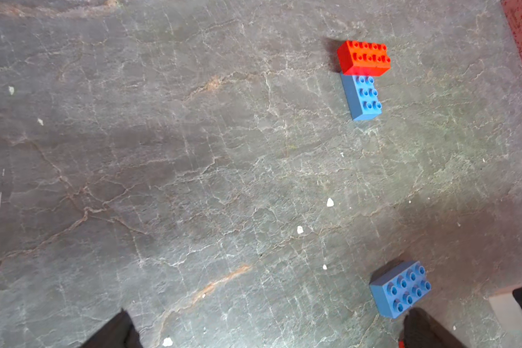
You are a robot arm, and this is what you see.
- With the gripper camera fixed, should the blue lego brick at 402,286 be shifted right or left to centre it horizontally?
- left
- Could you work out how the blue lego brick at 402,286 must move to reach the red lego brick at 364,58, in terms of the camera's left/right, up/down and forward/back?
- left by 2.5 cm; up by 23.4 cm; forward by 4.0 cm
